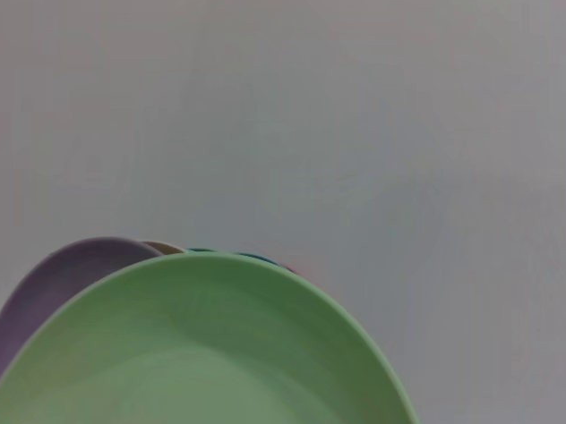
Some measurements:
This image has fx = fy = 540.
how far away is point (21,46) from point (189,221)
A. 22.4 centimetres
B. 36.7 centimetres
B
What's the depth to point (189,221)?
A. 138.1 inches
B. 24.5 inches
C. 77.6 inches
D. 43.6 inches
B
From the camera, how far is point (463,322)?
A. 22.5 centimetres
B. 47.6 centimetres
B
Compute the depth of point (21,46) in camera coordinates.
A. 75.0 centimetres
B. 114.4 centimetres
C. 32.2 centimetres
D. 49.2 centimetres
A
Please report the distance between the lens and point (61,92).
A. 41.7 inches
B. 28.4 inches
B
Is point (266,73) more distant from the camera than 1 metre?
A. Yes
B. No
B
